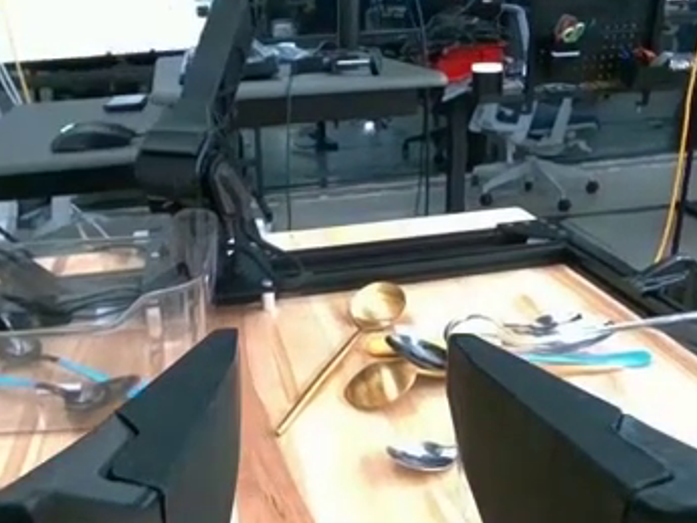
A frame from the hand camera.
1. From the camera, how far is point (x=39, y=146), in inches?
about 40in
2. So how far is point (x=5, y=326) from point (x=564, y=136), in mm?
about 3363mm
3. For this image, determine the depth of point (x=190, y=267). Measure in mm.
about 588mm
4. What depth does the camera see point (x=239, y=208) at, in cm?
about 61cm
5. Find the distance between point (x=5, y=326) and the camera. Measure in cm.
about 55cm
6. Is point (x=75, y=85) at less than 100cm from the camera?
no
